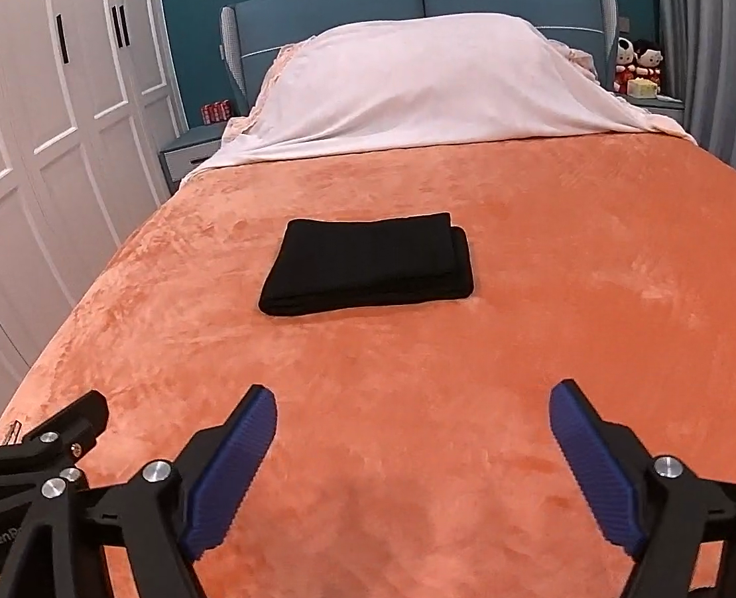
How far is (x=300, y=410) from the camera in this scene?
0.475 m

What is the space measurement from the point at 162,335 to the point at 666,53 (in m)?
2.546

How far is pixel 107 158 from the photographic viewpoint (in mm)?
1511

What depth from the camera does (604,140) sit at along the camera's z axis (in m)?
1.057

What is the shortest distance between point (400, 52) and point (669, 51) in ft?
5.379

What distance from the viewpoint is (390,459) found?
40.4 centimetres

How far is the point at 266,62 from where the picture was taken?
5.597 feet

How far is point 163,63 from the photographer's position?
6.065 ft

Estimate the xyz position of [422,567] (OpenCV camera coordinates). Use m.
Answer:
(0.042, 0.240, 0.303)

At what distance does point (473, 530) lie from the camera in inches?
12.67

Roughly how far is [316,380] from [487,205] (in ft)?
1.683

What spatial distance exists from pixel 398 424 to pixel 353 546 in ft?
0.490

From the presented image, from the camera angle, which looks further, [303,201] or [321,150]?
[321,150]

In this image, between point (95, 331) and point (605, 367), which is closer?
point (605, 367)

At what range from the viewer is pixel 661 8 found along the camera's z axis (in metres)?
1.349

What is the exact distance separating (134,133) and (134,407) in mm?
1760

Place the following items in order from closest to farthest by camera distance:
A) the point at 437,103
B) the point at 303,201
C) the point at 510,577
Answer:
the point at 510,577, the point at 303,201, the point at 437,103

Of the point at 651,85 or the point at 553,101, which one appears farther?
the point at 651,85

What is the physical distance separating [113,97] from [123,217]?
0.585 m

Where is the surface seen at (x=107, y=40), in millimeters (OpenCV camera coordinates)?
(-1289, -1182, 1342)

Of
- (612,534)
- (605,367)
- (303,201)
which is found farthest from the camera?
(303,201)

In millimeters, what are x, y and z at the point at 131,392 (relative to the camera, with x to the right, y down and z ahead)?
(-359, 143, 530)

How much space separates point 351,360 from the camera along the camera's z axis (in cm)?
52.6
